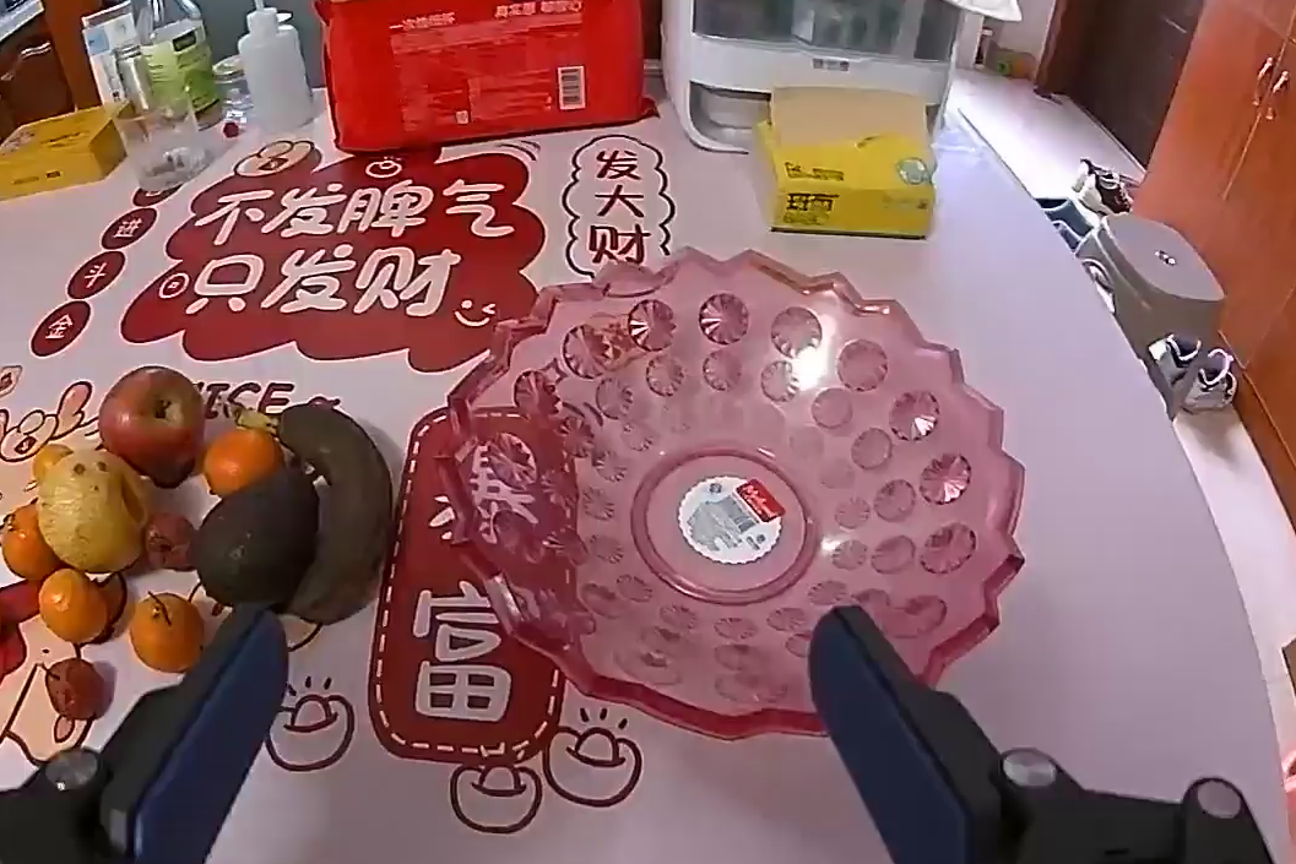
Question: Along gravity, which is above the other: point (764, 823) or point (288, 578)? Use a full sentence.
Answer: Of point (764, 823) and point (288, 578), point (288, 578) is higher.

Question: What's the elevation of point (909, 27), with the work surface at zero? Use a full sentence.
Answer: Measured up from the work surface, point (909, 27) is at 5.4 inches.

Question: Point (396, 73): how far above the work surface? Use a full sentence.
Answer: Measured up from the work surface, point (396, 73) is at 3.1 inches.

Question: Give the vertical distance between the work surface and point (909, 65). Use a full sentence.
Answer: Measured up from the work surface, point (909, 65) is at 4.2 inches.

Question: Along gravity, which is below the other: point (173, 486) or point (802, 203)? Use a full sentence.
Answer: The one that's lower is point (173, 486).

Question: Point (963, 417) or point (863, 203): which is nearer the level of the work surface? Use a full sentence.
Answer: The one that's lower is point (863, 203).

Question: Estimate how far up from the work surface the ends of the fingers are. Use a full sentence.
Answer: The tool tip's height over the work surface is 8.1 inches.

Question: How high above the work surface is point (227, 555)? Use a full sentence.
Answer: Measured up from the work surface, point (227, 555) is at 1.7 inches.

